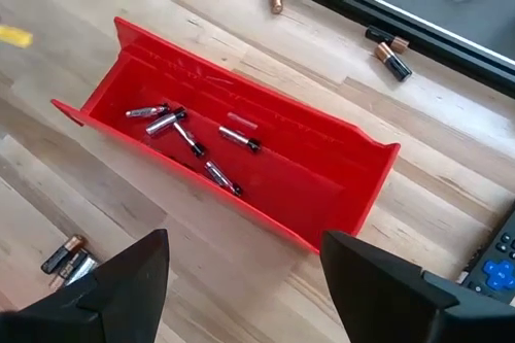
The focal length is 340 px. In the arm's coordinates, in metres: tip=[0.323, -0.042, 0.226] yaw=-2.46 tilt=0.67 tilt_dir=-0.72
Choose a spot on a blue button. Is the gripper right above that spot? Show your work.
Blue button: at (502, 275)
Where the gripper would land: (261, 272)
Offset right in the image ≈ 0.210 m
Offset up in the image ≈ -0.004 m
Image right, in the arm's axes = (cos(yaw), sin(yaw)) = (cos(-2.46), sin(-2.46)) = (-0.777, -0.630)
Image up, in the arm's axes = (-sin(yaw), cos(yaw)) = (0.630, -0.777)
Move = offset right * image right + offset up * image up = 0.210 * (-0.777, -0.630) + (-0.004) * (0.630, -0.777) = (-0.166, -0.129) m
Target = tip + move = (0.323, -0.042) + (-0.166, -0.129) = (0.157, -0.171) m
Distance to move = sqrt((-0.166)^2 + (-0.129)^2) = 0.210 m
Lined up (within 0.02 m)? 0.210 >= 0.02, so no
